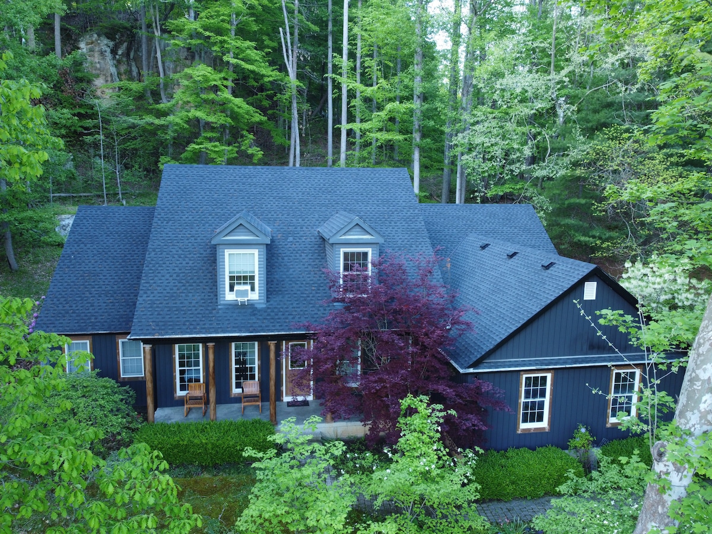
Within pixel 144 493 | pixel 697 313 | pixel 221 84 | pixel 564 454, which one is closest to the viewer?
pixel 144 493

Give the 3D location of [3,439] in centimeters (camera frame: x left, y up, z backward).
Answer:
(349, -171, -471)

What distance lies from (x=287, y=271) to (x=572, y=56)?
70.3 feet

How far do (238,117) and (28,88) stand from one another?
2612cm

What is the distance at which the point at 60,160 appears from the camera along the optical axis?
75.7ft

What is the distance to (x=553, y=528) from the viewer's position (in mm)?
8258

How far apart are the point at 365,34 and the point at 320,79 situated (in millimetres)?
10919

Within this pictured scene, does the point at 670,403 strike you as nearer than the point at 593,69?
Yes

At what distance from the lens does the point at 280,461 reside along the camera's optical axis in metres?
7.91

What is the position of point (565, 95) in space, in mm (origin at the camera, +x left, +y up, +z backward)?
(-12541, 10235, -28469)

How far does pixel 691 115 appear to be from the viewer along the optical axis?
19.3 m

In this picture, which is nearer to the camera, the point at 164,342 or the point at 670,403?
the point at 670,403

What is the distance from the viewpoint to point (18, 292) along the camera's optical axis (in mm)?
21719

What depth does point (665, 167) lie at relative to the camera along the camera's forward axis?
21.5m

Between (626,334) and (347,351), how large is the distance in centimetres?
749

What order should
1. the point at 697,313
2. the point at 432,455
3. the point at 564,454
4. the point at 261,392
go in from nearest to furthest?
the point at 432,455 < the point at 697,313 < the point at 564,454 < the point at 261,392

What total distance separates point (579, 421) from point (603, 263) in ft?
56.3

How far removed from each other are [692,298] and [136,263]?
18394 mm

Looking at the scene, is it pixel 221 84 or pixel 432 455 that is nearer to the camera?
pixel 432 455

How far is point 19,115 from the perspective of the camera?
5.82 m

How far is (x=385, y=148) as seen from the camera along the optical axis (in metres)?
32.6

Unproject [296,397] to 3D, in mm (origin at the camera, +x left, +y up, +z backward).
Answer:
(1819, -4032, -14672)

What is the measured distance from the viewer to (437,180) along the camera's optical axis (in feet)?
120
